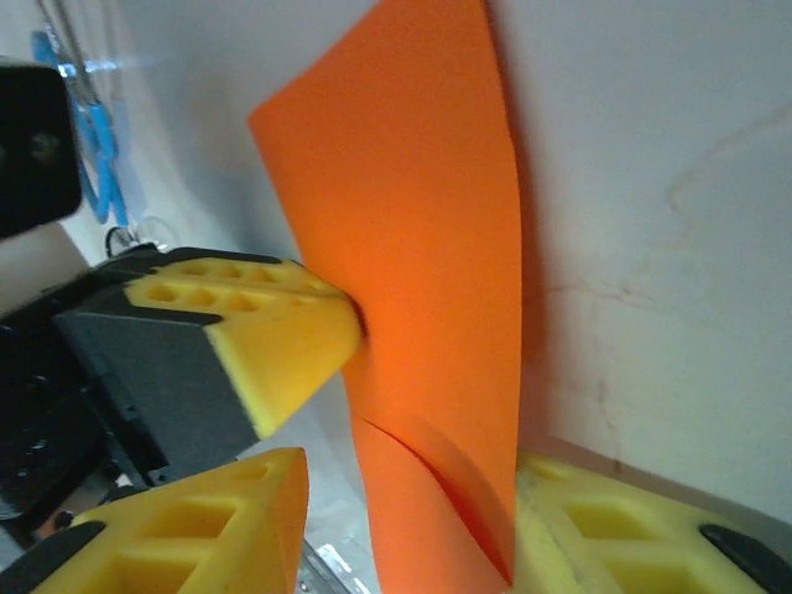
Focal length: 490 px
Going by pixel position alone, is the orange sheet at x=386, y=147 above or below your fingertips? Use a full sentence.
The orange sheet at x=386, y=147 appears above the fingertips in the camera image.
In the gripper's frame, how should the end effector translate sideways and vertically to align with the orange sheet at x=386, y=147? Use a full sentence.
To center the orange sheet at x=386, y=147 on the tool axis, the gripper moves 0.3 cm to the left and 5.4 cm up.
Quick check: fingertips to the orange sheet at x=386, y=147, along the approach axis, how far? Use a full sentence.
Counting only the direction the gripper points, the orange sheet at x=386, y=147 is ahead of the jaw tips by 3.7 cm.
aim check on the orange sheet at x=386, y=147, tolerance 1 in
no
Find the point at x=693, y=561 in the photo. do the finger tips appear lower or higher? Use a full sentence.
The finger tips are higher in the photo.
